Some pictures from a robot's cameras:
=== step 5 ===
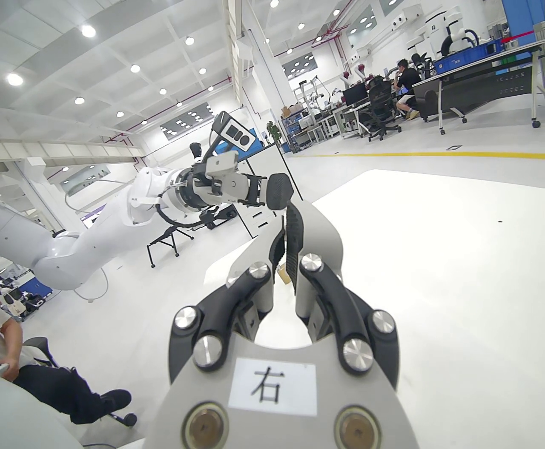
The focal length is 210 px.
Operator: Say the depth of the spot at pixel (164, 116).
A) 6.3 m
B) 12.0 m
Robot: A)
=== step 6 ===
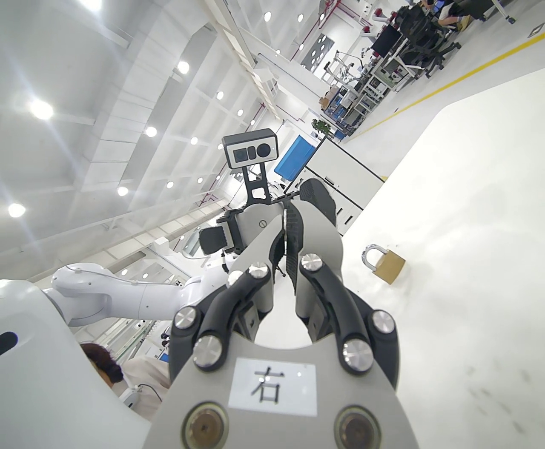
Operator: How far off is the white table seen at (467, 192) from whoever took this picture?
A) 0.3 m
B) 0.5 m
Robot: A)
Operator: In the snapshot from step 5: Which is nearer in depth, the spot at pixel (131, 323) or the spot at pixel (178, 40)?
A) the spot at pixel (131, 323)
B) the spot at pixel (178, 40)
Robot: A)
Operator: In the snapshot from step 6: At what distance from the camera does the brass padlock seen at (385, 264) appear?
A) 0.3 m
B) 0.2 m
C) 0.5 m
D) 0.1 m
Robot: A)
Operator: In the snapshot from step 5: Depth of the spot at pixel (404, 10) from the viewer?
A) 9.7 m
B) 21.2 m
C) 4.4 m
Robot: C)
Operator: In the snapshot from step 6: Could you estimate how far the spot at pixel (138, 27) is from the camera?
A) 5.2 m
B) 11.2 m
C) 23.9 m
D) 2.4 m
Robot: D)
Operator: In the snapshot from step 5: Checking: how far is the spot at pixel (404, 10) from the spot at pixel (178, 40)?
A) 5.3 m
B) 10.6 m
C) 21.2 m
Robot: A)
